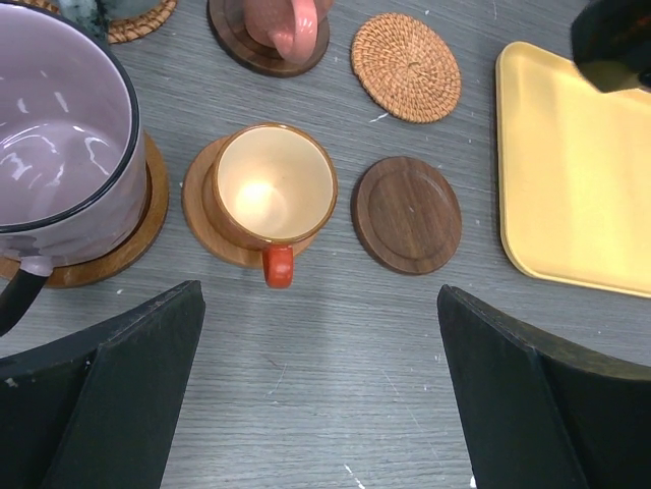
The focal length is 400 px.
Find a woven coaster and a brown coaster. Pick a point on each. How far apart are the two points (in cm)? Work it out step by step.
Woven coaster: pixel (405, 66), depth ≈ 32.1 cm
Brown coaster: pixel (405, 209), depth ≈ 29.1 cm
Offset in the image plane ≈ 11.8 cm
Depth offset = 32.1 - 29.1 = 3.0 cm
Total distance = sqrt(offset in the image plane^2 + depth offset^2) = sqrt(11.8^2 + 3.0^2) = 12.2 cm
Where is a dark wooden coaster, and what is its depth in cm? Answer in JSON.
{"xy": [262, 60], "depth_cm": 27.6}
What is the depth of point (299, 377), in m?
0.25
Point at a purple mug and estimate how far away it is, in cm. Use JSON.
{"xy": [73, 170], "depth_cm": 21.5}
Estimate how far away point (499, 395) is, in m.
0.10
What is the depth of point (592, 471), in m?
0.07
